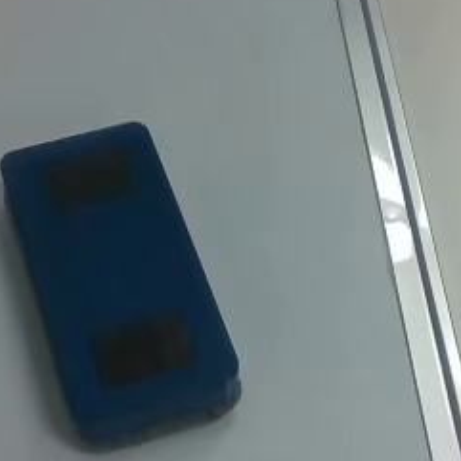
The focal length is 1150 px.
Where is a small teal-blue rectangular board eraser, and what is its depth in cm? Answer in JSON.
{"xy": [142, 351], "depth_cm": 34.8}
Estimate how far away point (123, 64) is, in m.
0.449
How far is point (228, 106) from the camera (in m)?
0.437
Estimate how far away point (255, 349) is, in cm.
37.2
